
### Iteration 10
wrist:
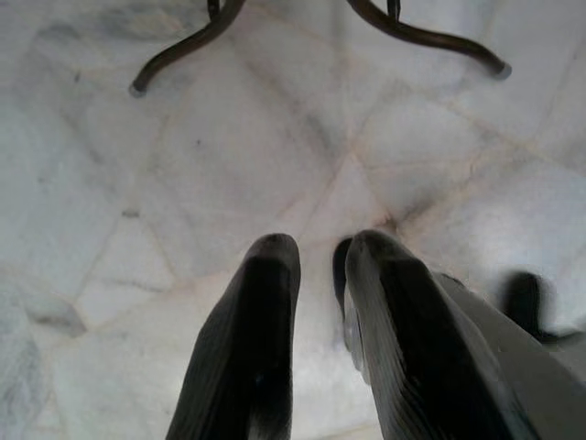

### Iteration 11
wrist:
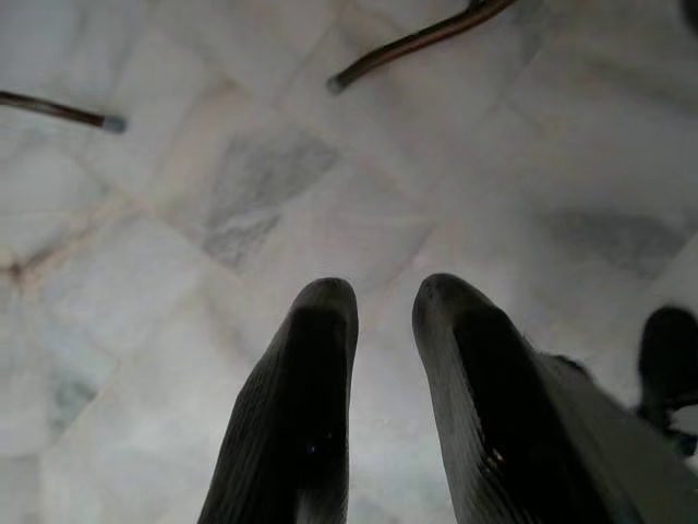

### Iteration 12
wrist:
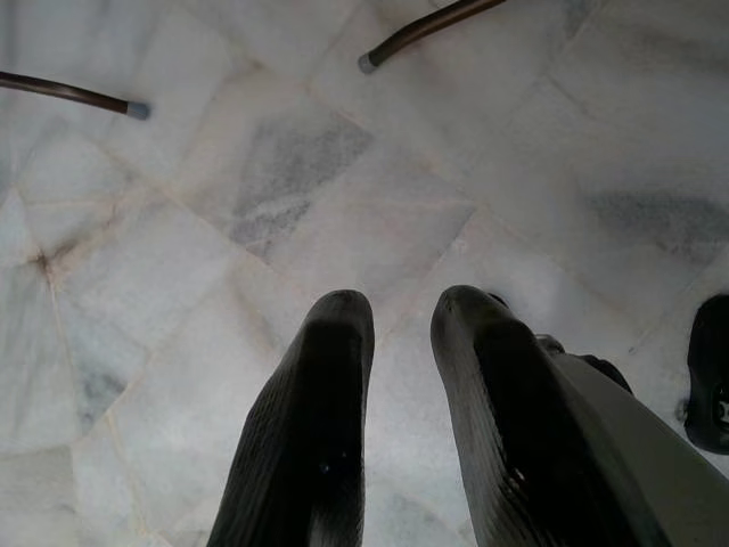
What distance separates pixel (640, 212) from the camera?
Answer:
60.6 centimetres
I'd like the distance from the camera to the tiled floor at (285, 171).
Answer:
70.4 centimetres
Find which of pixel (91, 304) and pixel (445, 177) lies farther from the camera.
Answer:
pixel (91, 304)
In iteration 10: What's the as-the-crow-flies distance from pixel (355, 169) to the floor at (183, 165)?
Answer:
30.9 centimetres
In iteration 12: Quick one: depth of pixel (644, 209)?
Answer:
60.5 centimetres
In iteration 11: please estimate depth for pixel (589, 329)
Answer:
60.7 centimetres
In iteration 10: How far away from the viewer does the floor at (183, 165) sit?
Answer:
67.6 centimetres
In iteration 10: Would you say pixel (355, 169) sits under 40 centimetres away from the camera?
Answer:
no
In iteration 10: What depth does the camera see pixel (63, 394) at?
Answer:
69.6 centimetres
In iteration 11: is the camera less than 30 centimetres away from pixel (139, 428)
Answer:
no
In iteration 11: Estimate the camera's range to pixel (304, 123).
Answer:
69.7 centimetres
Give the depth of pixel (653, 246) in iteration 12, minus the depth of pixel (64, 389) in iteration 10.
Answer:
-9.3 centimetres
